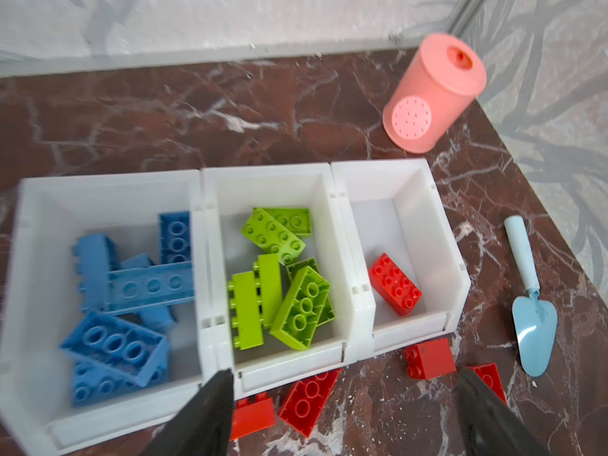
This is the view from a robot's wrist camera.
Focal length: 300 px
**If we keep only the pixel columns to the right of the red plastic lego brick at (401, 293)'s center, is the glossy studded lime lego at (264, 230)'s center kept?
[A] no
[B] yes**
[A]

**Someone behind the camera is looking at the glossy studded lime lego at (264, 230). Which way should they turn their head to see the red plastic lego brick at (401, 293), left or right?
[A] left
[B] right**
[B]

